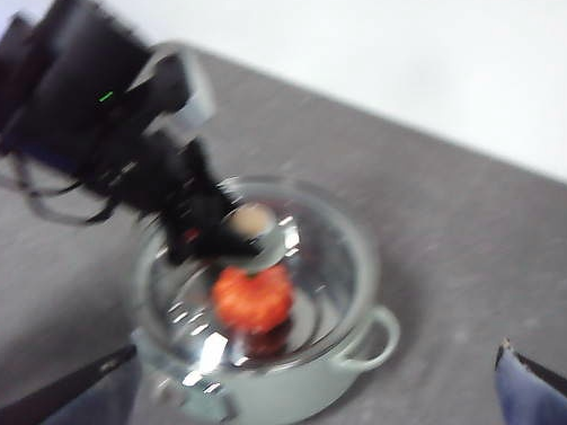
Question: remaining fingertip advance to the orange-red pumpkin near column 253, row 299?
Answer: around 34 centimeters

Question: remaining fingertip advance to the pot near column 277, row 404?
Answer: around 26 centimeters

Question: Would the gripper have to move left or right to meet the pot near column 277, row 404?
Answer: left

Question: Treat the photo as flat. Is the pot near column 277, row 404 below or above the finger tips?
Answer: below

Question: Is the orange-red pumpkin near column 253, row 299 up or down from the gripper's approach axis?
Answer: down

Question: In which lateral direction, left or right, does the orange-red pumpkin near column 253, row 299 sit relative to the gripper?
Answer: left

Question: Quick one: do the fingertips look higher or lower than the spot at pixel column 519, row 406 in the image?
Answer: higher

